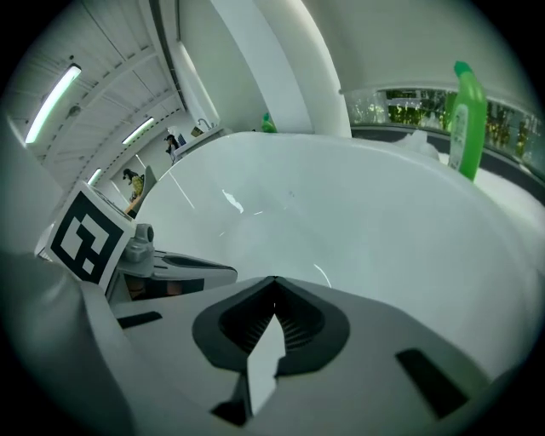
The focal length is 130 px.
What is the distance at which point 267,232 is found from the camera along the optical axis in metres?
0.67

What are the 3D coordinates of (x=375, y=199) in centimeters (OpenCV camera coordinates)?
(17.0, -2.7, 18.4)

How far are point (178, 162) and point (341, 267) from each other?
107.2cm

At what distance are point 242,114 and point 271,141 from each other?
816 millimetres

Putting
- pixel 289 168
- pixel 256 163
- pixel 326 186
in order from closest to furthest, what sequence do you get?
1. pixel 326 186
2. pixel 289 168
3. pixel 256 163

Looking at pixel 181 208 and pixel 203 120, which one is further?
pixel 203 120

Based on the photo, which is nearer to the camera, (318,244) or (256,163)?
(318,244)

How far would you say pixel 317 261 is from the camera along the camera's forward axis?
16.75 inches

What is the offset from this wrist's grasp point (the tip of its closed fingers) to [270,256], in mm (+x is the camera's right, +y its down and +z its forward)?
(-10, 131, 453)

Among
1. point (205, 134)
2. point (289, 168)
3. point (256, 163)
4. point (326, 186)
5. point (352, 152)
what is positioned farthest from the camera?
point (205, 134)

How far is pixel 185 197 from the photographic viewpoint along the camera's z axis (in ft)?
2.31

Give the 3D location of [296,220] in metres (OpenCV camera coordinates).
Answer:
(0.093, 0.022, 0.525)

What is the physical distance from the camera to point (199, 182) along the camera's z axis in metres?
0.77

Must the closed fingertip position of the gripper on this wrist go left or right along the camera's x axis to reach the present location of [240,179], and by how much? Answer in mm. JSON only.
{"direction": "left", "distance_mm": 207}

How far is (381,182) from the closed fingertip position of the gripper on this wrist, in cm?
20.7

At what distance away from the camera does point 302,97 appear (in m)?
0.27

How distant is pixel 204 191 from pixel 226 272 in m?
0.78

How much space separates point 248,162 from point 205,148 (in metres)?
0.37

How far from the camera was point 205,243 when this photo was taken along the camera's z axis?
2.266 feet

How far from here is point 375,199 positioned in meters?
0.18

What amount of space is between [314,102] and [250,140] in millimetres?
391

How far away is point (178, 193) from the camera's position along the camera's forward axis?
674mm

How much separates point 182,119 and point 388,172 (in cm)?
547.1

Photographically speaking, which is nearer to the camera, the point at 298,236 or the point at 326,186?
the point at 326,186

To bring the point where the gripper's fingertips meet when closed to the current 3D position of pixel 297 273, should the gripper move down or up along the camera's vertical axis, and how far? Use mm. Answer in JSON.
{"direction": "down", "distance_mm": 164}

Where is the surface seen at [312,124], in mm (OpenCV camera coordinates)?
(110, -258, 314)

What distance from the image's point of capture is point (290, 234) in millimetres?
566
